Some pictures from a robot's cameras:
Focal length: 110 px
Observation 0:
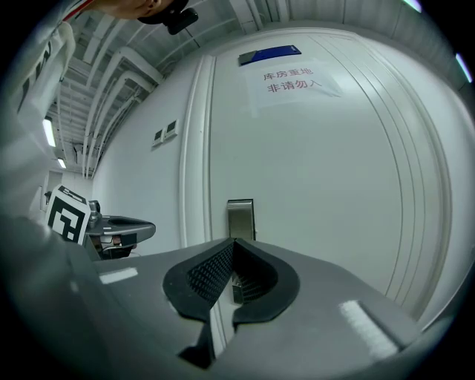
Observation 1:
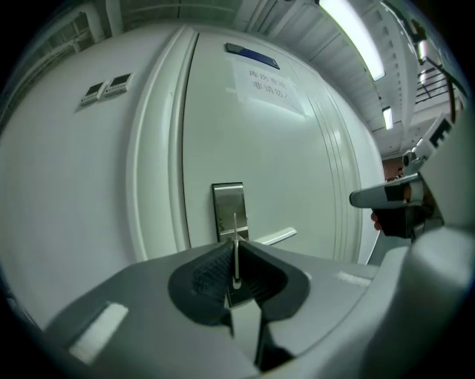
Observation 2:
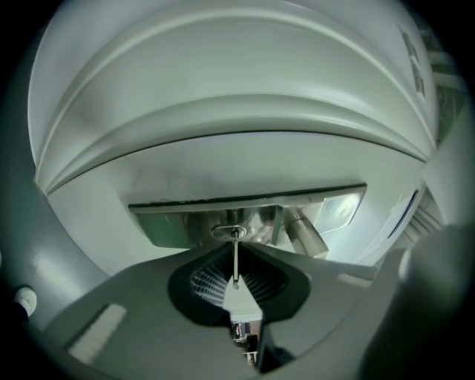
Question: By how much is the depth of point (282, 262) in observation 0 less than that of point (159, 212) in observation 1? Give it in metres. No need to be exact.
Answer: 0.12m

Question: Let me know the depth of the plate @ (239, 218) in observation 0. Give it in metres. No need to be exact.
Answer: 0.27m

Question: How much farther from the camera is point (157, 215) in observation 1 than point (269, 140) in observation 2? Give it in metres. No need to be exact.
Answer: 0.10m

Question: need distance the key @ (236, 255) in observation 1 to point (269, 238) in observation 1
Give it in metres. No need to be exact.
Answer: 0.20m

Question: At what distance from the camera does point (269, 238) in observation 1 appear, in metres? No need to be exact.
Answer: 0.26m

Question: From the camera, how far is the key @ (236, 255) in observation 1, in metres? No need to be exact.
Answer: 0.10m

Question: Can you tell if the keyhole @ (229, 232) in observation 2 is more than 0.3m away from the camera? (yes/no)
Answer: no

